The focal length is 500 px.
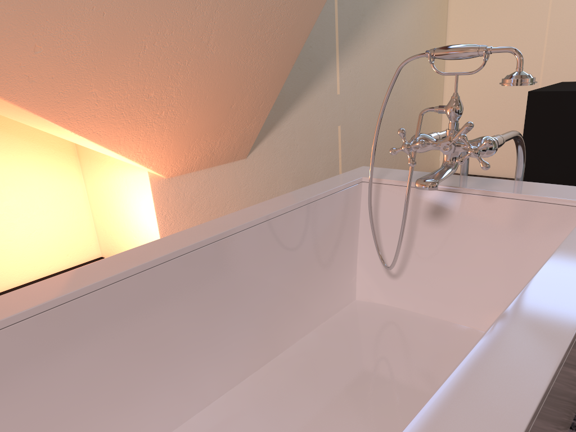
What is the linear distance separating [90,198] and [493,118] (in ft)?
10.3

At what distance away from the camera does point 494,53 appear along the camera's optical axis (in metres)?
3.88

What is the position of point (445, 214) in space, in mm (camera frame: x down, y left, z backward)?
(-61, -439, -1392)

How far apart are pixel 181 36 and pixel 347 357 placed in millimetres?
1112

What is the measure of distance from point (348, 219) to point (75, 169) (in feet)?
5.01

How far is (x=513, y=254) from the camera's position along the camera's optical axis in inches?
50.8

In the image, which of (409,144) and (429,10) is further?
(429,10)

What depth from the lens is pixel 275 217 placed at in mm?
1241

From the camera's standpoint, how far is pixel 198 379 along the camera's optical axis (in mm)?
1112

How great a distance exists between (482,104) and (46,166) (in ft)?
10.8

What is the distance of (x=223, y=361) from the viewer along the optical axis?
3.83ft

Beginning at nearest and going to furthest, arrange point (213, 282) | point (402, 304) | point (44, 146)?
1. point (213, 282)
2. point (402, 304)
3. point (44, 146)

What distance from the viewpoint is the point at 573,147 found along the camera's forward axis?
108 inches

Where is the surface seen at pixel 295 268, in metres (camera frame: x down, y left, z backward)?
(0.09, -0.02, -1.34)

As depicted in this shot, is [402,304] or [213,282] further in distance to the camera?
[402,304]

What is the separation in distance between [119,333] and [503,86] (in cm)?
383

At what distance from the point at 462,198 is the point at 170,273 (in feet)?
2.67

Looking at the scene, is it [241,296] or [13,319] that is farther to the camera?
[241,296]

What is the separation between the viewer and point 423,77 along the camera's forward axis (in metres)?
3.87

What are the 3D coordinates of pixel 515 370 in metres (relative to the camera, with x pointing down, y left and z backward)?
(0.16, -0.26, -0.58)

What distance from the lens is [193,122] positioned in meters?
1.98

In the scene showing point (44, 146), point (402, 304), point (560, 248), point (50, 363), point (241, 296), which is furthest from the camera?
point (44, 146)

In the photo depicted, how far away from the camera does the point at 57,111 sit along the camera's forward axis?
1477 millimetres
